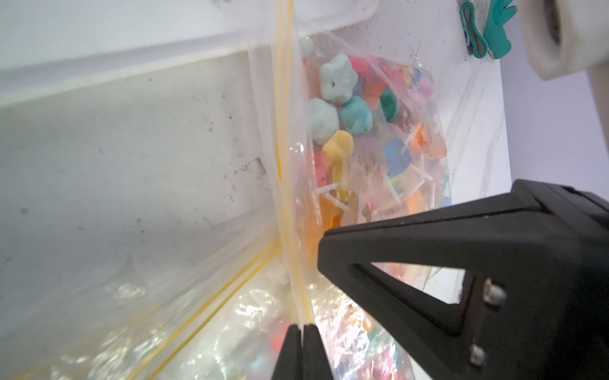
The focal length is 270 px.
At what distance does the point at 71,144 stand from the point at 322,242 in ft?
0.30

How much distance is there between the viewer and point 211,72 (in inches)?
4.40

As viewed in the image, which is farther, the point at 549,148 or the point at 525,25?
the point at 549,148

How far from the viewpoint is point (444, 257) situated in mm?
85

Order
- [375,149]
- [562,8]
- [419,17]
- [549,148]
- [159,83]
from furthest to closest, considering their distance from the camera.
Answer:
1. [549,148]
2. [419,17]
3. [375,149]
4. [159,83]
5. [562,8]

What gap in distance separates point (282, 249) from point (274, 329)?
36 mm

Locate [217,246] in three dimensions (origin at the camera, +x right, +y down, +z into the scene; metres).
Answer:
(-0.037, 0.023, 0.115)

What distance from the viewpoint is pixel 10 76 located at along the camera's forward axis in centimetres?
7.3

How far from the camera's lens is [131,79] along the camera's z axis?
9.2 cm

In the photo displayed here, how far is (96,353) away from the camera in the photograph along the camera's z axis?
86 millimetres

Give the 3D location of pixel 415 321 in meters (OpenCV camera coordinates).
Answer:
(0.043, 0.048, 0.103)

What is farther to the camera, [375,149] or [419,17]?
[419,17]

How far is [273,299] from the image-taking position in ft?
0.44

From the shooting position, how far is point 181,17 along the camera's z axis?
102 millimetres

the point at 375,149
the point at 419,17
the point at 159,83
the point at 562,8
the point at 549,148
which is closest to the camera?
the point at 562,8

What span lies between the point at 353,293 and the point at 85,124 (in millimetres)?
112

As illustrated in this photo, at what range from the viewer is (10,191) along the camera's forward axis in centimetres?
7.4

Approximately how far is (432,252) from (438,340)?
3.6cm

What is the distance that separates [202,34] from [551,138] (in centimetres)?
64.4

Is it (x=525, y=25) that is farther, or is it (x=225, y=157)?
(x=225, y=157)

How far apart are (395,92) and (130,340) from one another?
179 mm

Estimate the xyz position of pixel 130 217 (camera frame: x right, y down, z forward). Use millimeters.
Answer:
(-61, 9, 93)

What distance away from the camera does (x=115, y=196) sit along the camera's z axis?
90 mm
